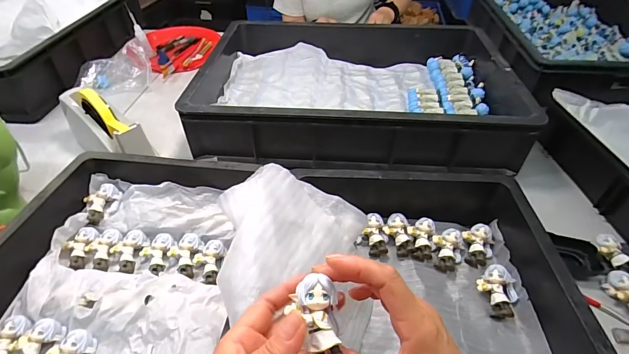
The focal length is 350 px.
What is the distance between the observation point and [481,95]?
666 millimetres

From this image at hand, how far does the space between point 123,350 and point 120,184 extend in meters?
0.24

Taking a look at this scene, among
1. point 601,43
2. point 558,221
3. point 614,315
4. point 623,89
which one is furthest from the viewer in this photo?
point 601,43

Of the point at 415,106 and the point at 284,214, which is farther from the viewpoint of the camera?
the point at 415,106

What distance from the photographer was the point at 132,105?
750 mm

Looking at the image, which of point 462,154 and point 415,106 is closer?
point 462,154

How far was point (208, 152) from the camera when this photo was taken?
607mm

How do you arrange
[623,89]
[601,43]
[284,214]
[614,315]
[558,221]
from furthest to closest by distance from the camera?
[601,43]
[623,89]
[558,221]
[614,315]
[284,214]

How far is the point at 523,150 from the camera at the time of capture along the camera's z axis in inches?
21.44

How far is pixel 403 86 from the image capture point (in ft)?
2.45

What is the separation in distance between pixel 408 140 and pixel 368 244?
0.18 metres

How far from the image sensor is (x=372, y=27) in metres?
0.81

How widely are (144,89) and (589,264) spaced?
0.88 m

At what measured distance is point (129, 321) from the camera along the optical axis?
375mm

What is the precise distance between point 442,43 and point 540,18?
32.7cm

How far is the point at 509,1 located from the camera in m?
0.95

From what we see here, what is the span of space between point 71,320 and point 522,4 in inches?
46.84

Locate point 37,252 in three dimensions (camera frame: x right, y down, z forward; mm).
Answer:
(-359, 98, 447)

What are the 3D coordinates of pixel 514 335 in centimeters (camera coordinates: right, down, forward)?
(22.9, 18.1, 39.5)

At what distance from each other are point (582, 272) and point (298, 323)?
43.0 cm

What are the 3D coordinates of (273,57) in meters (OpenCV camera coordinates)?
(-0.096, -0.281, 0.813)

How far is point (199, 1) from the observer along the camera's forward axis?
2017 millimetres

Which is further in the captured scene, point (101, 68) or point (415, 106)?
point (101, 68)
